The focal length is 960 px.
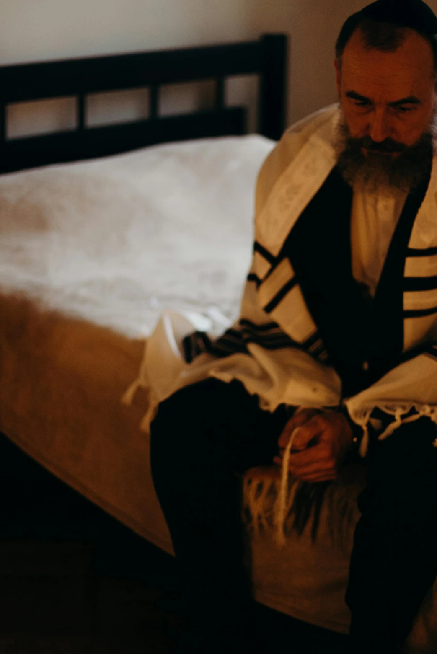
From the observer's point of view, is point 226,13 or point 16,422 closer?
point 16,422

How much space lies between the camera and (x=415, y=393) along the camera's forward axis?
1381 mm

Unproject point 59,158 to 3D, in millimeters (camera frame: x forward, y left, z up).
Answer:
(2648, 437, 462)

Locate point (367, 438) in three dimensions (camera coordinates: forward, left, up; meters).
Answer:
(1.39, -0.22, -0.16)

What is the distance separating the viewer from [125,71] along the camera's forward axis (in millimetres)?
2673

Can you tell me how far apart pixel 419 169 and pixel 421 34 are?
196mm

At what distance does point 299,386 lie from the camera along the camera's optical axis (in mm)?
1459

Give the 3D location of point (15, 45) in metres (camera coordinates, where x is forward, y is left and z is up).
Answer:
(2.48, 0.52, 0.72)

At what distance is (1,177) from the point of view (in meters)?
2.37

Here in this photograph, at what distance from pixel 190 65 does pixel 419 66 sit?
1.54 meters

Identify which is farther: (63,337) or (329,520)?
(63,337)

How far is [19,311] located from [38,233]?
1.22ft

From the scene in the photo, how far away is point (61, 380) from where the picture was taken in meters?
1.83

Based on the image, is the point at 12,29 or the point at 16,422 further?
the point at 12,29

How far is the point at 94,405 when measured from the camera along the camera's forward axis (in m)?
1.76

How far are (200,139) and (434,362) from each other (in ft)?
5.65

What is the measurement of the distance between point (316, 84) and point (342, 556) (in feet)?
6.43

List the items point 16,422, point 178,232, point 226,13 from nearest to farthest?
point 16,422, point 178,232, point 226,13

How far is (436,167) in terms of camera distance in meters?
1.42

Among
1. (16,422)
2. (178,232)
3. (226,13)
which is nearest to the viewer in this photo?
(16,422)

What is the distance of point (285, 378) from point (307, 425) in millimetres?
105

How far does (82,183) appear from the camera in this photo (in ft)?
7.84

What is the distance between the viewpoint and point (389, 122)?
1411mm
